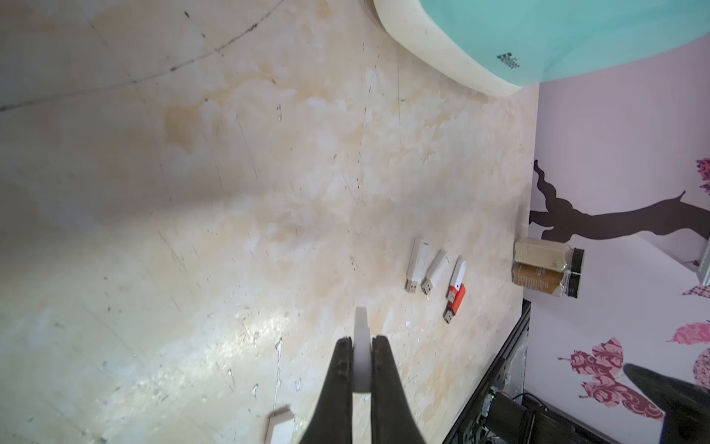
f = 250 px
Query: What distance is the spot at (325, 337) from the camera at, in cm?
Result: 19.3cm
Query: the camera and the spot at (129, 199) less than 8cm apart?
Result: no
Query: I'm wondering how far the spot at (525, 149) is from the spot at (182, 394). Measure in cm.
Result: 59.9cm
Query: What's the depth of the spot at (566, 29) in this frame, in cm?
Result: 18.7cm
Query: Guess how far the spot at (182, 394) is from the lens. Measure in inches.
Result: 5.1in
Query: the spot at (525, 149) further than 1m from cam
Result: no
